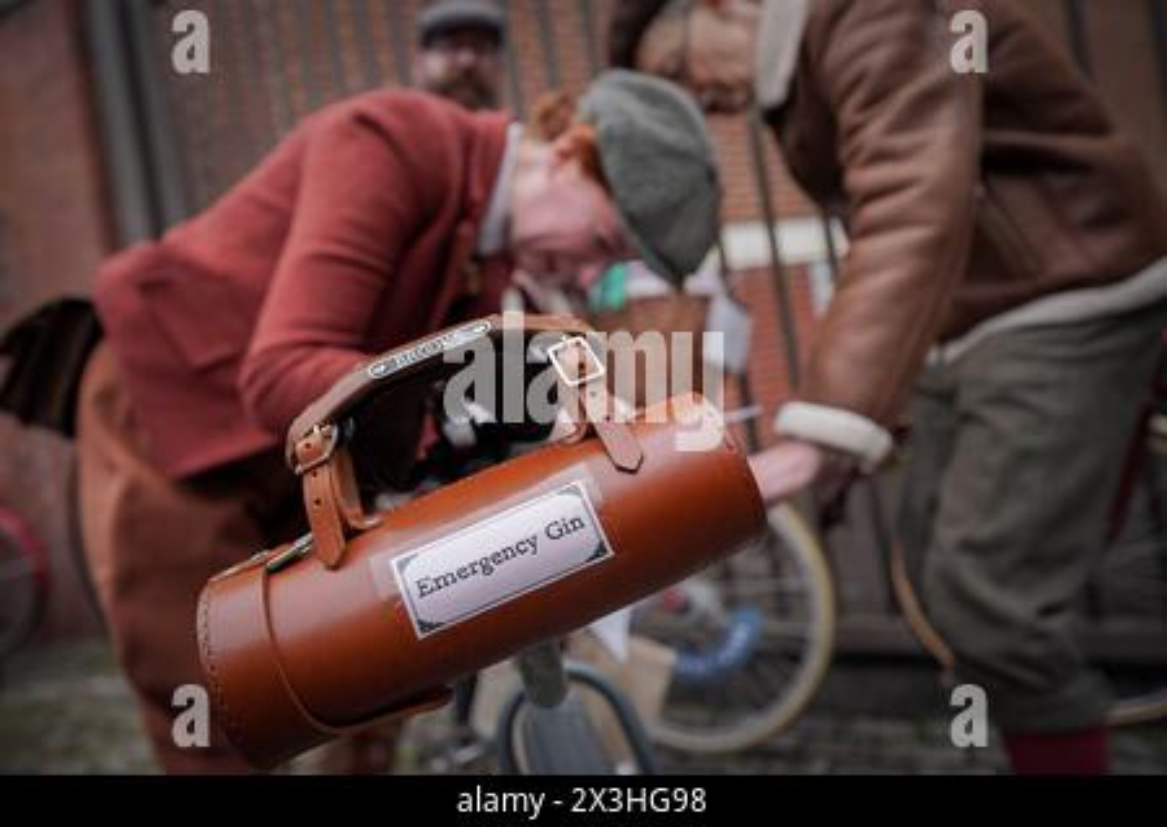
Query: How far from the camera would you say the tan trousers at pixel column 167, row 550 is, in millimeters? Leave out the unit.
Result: 2082
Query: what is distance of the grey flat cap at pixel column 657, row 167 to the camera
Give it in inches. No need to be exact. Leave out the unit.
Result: 71
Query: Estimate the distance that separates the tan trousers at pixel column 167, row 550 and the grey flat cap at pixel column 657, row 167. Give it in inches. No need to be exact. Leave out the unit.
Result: 34
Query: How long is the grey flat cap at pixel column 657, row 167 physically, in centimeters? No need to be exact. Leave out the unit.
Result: 26
